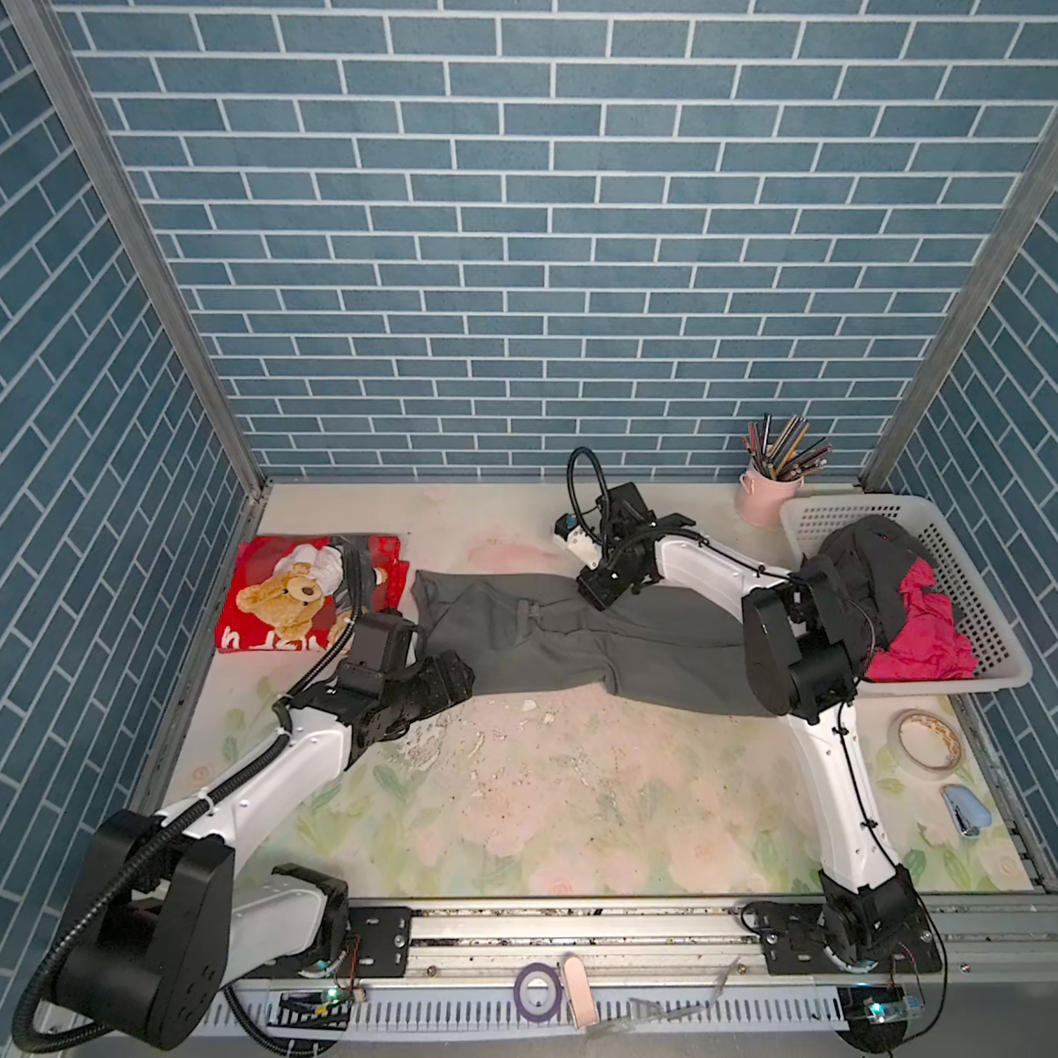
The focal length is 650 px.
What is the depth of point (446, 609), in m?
1.035
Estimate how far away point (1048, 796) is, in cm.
85.8
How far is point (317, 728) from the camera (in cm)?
58.4
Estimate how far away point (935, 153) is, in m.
0.832
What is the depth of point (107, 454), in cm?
84.9
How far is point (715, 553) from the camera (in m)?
0.736
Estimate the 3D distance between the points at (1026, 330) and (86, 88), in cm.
123.3
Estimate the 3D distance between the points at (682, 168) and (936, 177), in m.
0.339
